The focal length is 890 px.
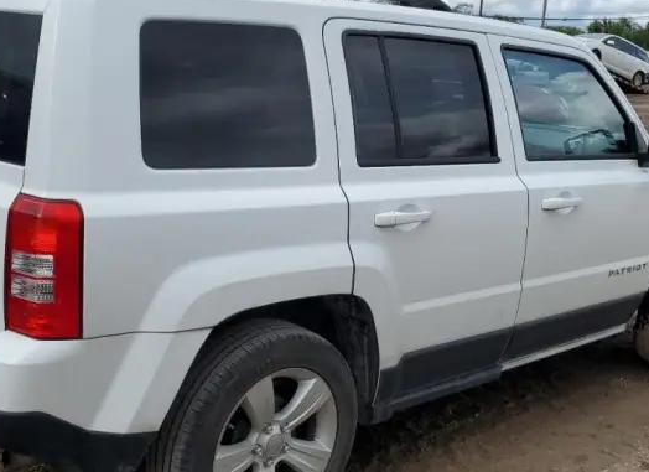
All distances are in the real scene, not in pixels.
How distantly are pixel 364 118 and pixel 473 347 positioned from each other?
1.15 meters

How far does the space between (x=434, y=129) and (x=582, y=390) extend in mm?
2102

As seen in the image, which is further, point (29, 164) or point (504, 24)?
point (504, 24)

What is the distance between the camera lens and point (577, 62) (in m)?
4.40

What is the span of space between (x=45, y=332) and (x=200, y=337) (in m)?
0.47

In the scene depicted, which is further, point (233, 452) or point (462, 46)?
point (462, 46)

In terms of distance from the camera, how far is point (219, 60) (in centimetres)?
288

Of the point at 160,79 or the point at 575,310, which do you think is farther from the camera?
the point at 575,310

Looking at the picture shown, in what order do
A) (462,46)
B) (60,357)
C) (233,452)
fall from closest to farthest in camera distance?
(60,357), (233,452), (462,46)

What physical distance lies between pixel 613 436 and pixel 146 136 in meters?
2.84

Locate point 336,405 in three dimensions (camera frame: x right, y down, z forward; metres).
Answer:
(0.04, 0.61, 3.21)

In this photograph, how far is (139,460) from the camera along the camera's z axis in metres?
2.73

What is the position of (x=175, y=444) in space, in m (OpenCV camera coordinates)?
(-0.47, 0.65, 2.79)

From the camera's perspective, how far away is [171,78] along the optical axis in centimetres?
273

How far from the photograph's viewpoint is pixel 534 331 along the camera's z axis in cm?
410

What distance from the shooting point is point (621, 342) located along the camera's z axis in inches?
223

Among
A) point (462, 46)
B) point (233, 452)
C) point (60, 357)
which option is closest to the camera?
point (60, 357)

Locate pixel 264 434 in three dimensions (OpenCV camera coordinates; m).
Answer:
(-0.21, 0.67, 3.03)

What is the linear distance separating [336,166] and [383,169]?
0.78ft

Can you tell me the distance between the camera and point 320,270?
9.92 feet

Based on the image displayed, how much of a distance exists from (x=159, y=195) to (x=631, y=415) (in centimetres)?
303

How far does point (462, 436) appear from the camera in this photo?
13.8ft

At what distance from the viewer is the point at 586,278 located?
4288 millimetres
